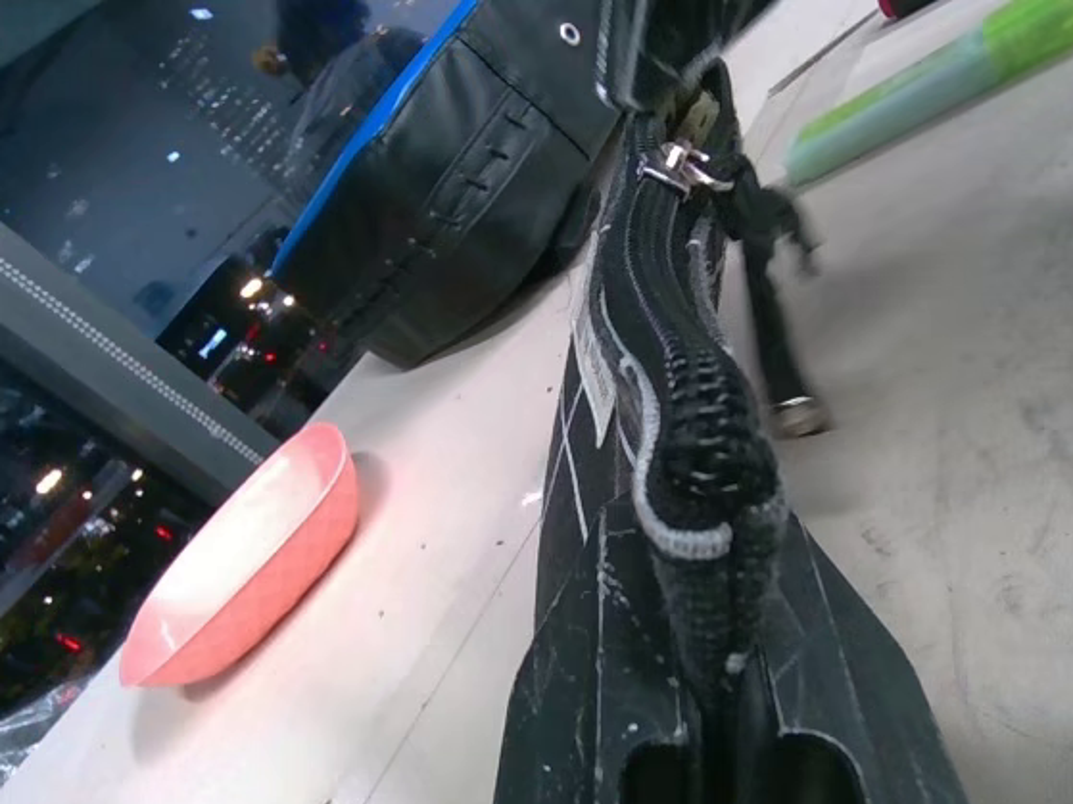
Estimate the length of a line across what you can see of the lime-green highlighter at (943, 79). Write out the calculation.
Actual span: about 2.2 cm
Opposite edges: (931, 54), (957, 108)
Span in pixels = sqrt((957 - 931)^2 + (108 - 54)^2) = 60 px
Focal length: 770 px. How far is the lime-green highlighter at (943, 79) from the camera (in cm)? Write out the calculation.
Depth = focal length * actual span / span in pixels = 770 * 2.2 / 60 = 28.2 cm
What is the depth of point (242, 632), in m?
0.345
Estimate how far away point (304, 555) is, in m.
0.346
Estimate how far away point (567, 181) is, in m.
0.422
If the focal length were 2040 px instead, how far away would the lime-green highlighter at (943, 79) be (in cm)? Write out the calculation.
Depth = focal length * actual span / span in pixels = 2040 * 2.2 / 60 = 74.8 cm
